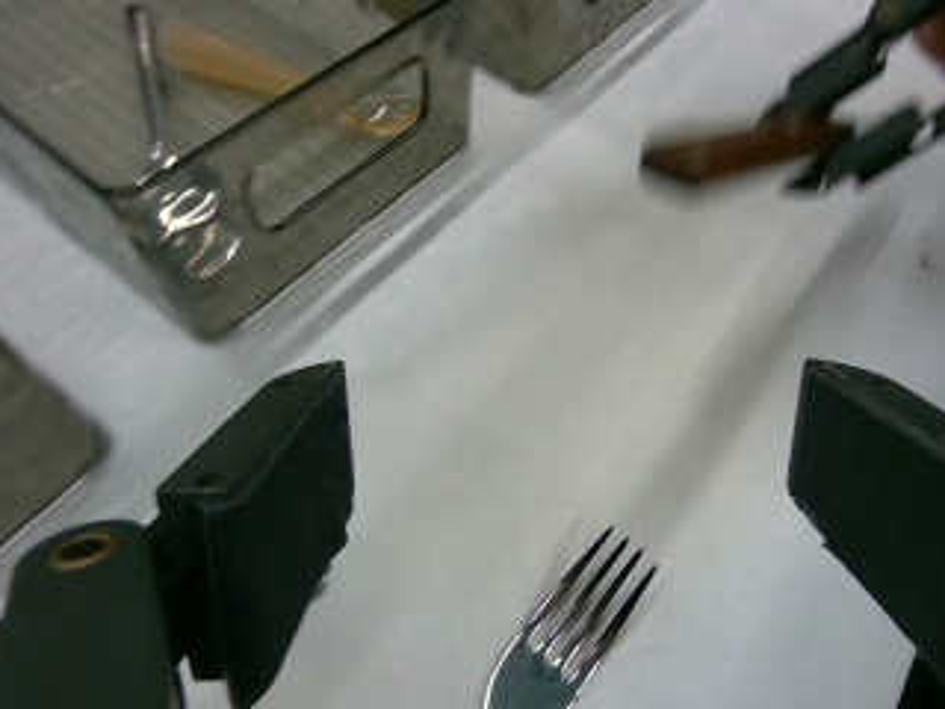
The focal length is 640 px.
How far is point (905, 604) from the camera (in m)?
0.079
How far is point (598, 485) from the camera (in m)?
0.216
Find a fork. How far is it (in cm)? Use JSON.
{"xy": [556, 654], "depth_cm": 18.7}
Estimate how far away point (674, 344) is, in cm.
24.8
